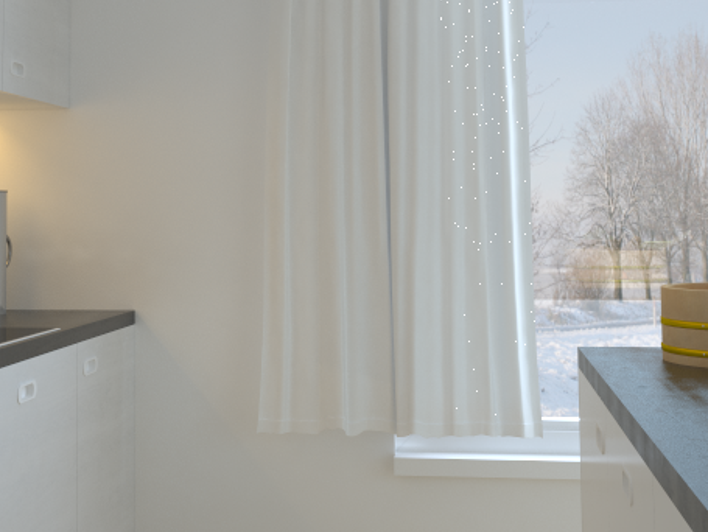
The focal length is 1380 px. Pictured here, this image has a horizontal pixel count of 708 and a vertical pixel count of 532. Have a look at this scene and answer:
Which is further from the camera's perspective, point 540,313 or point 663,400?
point 540,313

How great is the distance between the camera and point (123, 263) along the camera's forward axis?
160 inches

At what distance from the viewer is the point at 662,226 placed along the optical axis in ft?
13.2

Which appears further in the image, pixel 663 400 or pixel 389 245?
pixel 389 245

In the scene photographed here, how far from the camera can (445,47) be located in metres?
3.87

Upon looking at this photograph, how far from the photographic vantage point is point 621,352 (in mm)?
2823

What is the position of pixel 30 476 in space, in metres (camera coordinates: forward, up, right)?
(3.11, -0.47, -0.73)

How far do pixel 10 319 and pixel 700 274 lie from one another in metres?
1.94

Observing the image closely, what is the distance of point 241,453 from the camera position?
160 inches

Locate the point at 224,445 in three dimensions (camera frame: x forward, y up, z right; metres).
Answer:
(4.06, -0.52, -0.38)

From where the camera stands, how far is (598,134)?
13.2 feet

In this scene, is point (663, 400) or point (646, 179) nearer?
point (663, 400)

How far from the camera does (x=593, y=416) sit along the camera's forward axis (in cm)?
259

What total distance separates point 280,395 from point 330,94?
0.87 metres

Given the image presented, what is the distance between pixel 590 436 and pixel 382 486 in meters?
1.43

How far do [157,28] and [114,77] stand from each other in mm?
195

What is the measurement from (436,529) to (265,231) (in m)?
0.97

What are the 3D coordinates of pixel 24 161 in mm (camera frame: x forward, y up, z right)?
(4077, 312, -991)

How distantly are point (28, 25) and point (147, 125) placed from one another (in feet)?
1.71

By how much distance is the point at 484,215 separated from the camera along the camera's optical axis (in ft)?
12.7

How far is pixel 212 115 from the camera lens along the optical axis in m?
4.02
